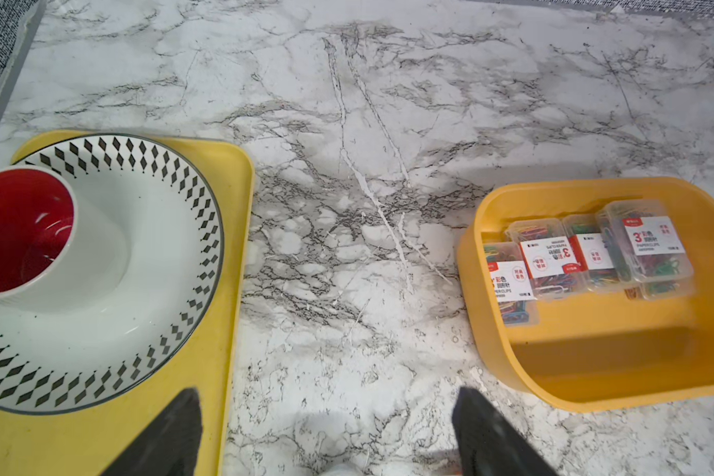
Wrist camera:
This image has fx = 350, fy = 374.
closer to the fingers: the diamond-rimmed plate at pixel (137, 321) or the red-lined cup at pixel (5, 230)
[A] the red-lined cup
[B] the diamond-rimmed plate
[B] the diamond-rimmed plate
